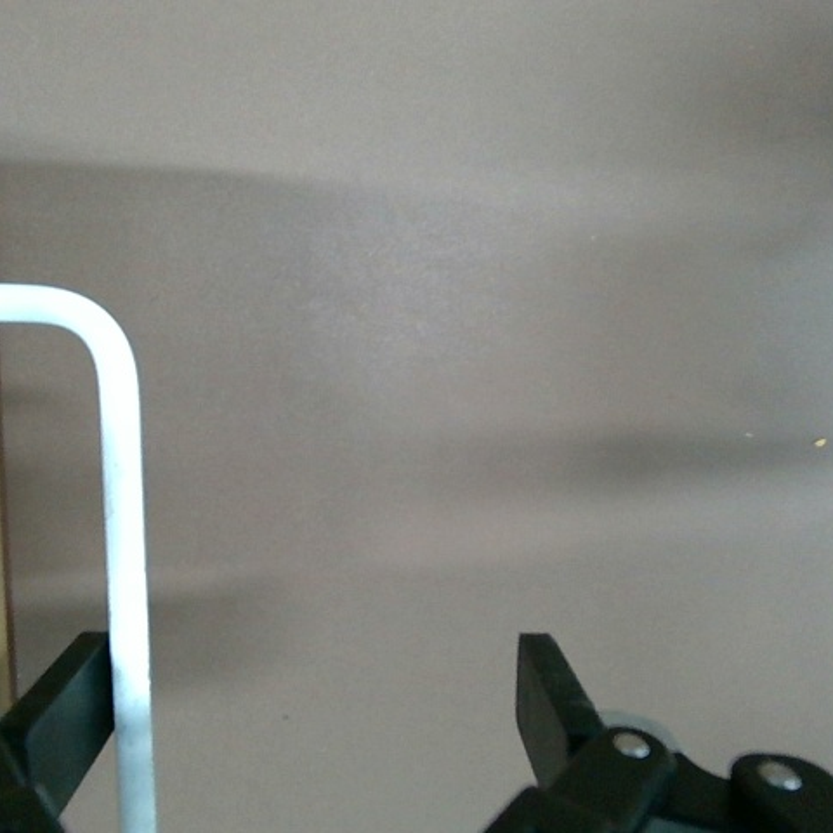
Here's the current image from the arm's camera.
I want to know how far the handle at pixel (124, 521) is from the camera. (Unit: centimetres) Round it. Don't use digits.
twelve centimetres

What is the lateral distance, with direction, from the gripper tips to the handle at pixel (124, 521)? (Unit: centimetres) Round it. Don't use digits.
left by three centimetres

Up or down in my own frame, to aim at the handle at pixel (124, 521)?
up

